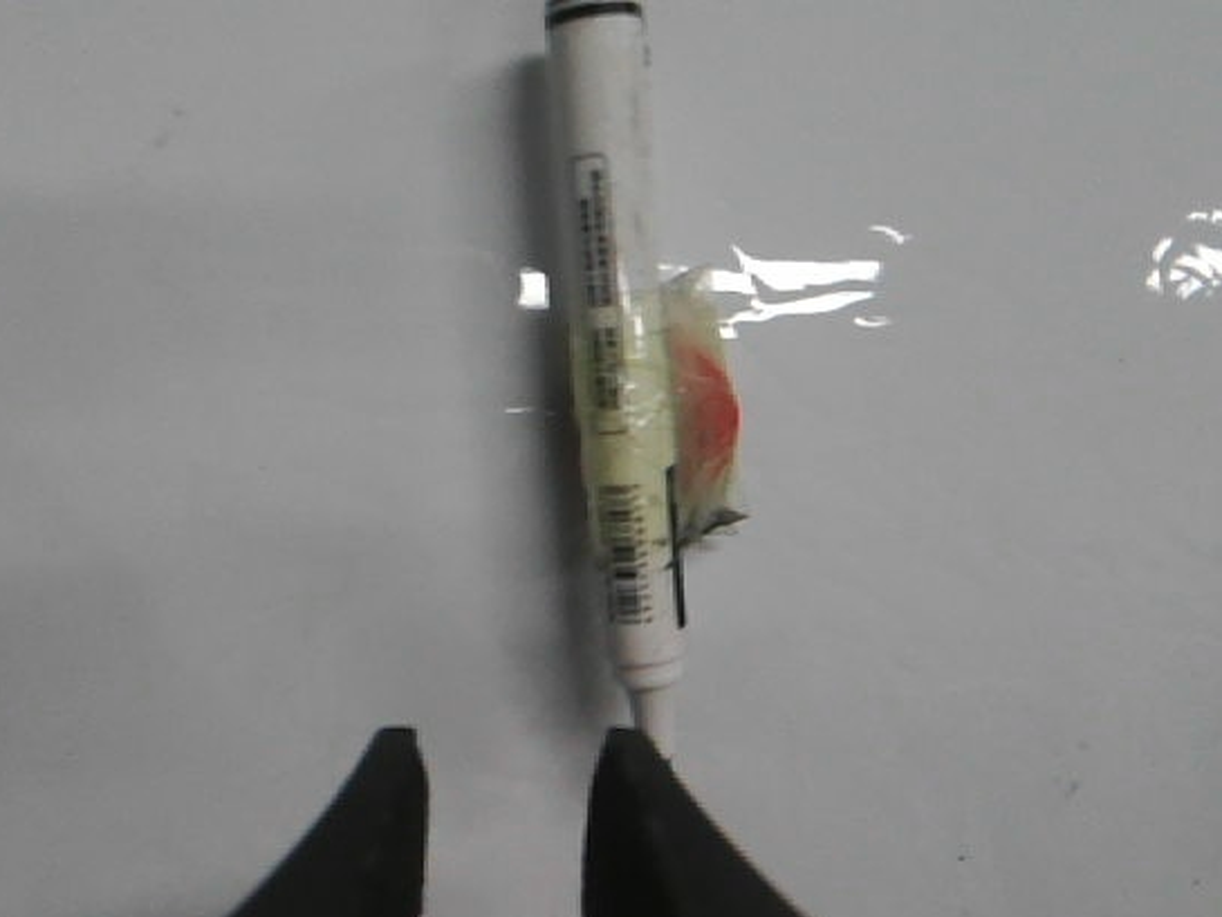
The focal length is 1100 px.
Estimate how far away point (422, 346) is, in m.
0.198
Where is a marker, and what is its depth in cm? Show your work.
Pixel: (595, 34)
Endpoints: (573, 380), (669, 373)
Size in the image = sqrt((669 - 573)**2 + (380 - 373)**2) = 96 px
True size ~ 1.6 cm
Distance = focal length * true size / size in the image = 1100 * 1.6 / 96 = 18.3 cm
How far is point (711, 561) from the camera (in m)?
0.208
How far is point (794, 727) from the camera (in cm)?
21.5
